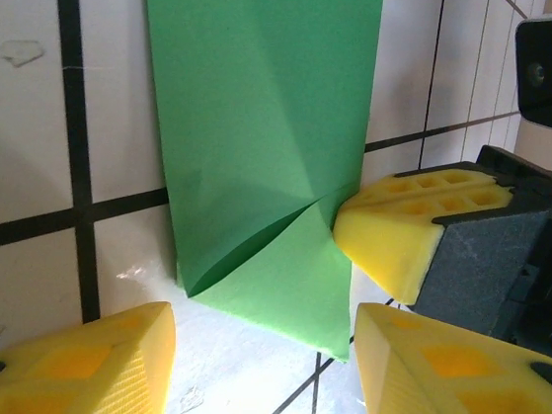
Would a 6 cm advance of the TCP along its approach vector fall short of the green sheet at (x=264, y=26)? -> No.
